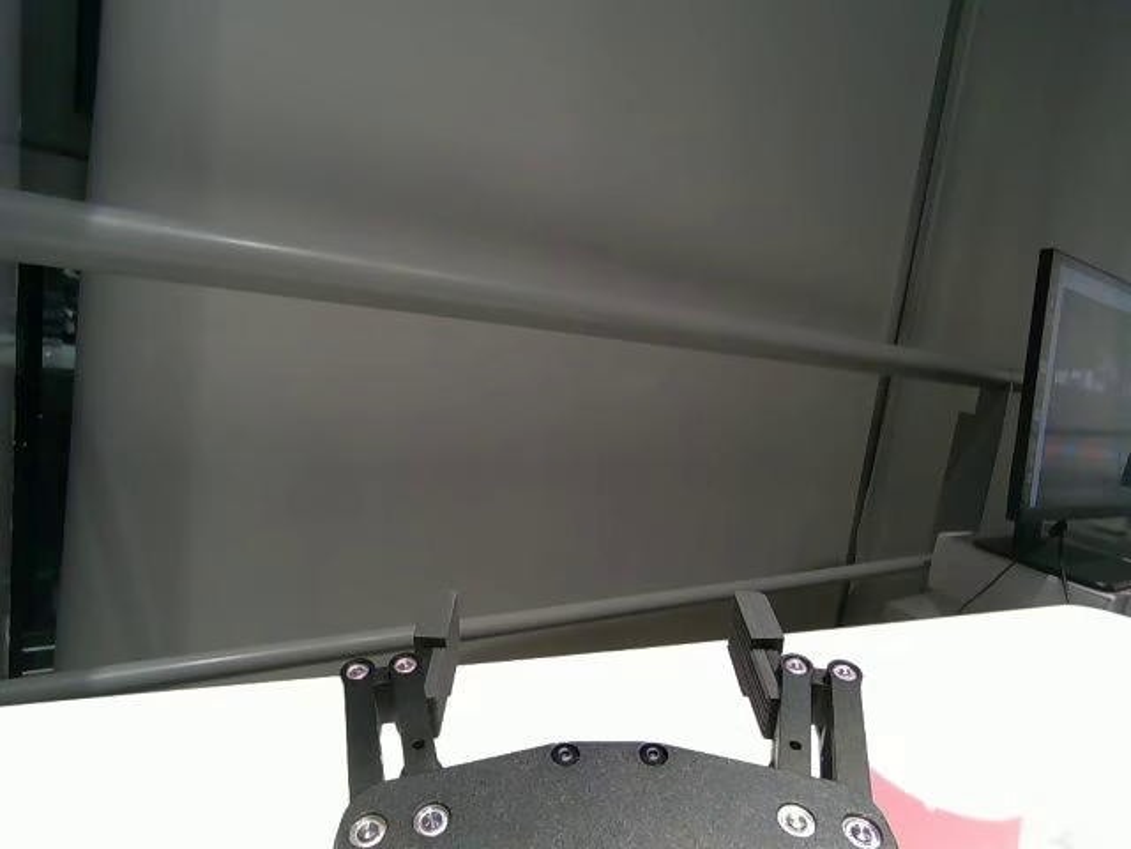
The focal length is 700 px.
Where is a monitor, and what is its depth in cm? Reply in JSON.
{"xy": [1073, 425], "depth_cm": 98.0}
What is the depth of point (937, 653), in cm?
53.3
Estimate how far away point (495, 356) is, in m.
0.889
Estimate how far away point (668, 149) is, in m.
0.999
